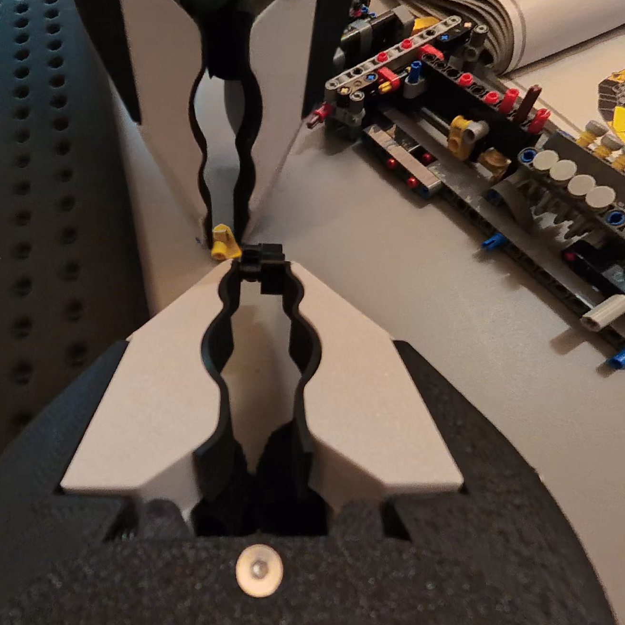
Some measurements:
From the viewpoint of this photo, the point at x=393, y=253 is 190 mm away.
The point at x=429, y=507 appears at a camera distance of 64 mm.
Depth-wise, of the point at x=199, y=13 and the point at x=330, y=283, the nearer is the point at x=199, y=13.
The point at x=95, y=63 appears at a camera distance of 240 mm.
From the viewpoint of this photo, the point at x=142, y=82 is 127 mm away.
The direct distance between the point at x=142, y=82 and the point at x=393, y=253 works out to 127 mm.
